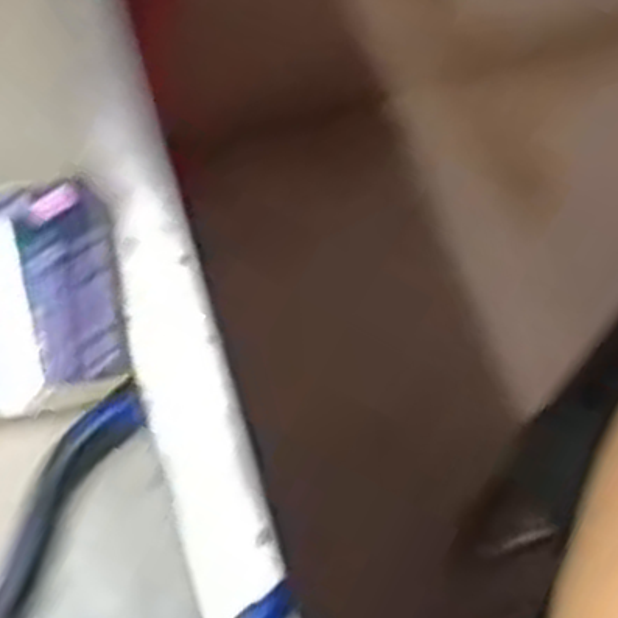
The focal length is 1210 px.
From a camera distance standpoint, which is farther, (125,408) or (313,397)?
(313,397)

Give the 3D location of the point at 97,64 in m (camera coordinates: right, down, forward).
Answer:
(-0.075, -0.087, 0.420)

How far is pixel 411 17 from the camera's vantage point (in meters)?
1.133

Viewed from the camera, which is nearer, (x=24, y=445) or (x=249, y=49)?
(x=24, y=445)

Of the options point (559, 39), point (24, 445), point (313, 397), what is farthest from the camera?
point (313, 397)

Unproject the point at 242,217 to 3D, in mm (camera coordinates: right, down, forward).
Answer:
(-65, -89, 1169)

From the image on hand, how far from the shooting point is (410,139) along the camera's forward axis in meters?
1.155

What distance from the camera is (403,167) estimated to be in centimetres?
115.9

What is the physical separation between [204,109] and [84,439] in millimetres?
834

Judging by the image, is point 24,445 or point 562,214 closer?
point 24,445

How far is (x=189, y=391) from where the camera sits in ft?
1.239

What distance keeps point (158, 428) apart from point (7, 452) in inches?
1.86

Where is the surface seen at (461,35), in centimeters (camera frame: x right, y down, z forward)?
(13.6, -24.5, 108.0)

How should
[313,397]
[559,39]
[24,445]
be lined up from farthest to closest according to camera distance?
[313,397] → [559,39] → [24,445]

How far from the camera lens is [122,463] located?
14.58 inches

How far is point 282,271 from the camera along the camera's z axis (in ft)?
3.817

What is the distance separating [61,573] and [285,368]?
80.3 cm

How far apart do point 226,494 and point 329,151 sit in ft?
2.717

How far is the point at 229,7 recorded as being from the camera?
3.850 feet

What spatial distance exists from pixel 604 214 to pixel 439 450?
260mm

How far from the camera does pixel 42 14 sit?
0.429 meters

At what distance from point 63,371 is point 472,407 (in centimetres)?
79.5

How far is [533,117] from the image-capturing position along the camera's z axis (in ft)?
3.560
